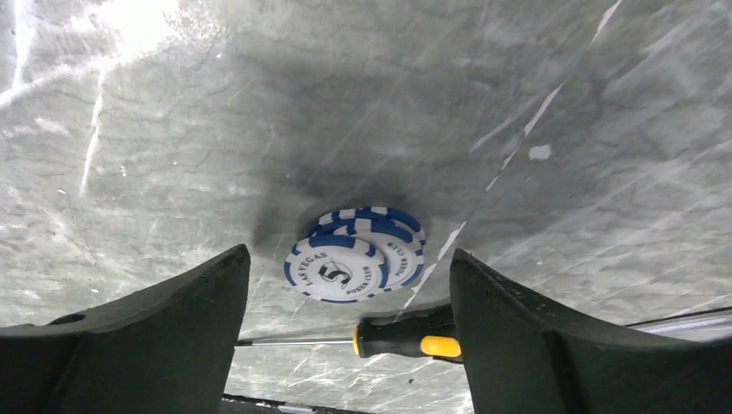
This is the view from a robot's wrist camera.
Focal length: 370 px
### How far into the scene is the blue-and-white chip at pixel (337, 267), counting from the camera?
139 mm

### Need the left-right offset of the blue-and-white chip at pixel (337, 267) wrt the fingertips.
4 mm left

